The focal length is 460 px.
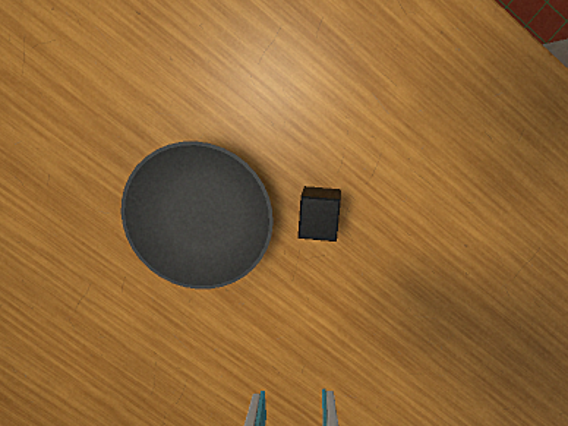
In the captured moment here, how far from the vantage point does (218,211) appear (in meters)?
0.404

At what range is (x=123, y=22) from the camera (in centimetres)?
37.7

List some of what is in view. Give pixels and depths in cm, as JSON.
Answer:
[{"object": "block", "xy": [319, 214], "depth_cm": 35.8}, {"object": "bowl", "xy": [196, 215], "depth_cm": 40.8}]

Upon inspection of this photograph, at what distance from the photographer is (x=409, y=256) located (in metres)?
0.398

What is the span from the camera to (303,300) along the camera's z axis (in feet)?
1.381

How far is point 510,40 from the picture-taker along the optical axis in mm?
344

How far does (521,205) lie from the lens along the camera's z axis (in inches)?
14.76

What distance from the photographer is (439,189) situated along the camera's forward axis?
0.380 m

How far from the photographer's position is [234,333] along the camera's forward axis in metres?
0.438
